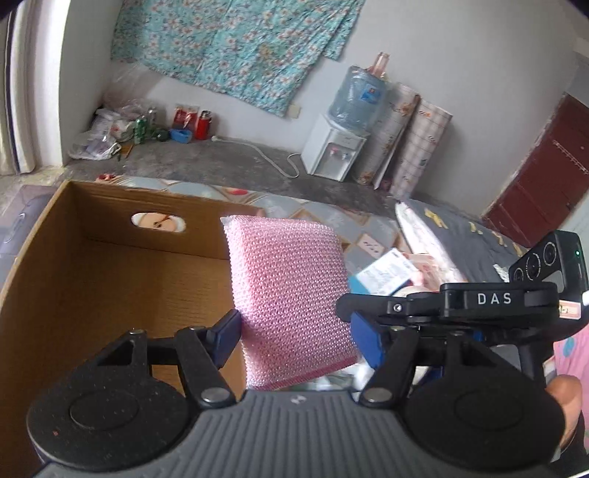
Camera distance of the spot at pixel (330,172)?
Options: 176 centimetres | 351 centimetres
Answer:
176 centimetres
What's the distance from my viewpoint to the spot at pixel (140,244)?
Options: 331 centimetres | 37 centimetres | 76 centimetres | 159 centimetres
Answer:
37 centimetres
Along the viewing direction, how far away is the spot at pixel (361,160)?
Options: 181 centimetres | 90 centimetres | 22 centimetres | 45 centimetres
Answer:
181 centimetres
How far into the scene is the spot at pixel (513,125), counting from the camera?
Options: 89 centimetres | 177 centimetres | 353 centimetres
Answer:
177 centimetres
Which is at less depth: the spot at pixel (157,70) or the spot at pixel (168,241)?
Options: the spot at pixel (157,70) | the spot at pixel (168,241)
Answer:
the spot at pixel (168,241)
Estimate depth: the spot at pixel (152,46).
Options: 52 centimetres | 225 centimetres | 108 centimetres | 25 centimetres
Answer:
108 centimetres
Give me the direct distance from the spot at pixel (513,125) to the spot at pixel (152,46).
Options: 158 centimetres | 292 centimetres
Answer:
292 centimetres
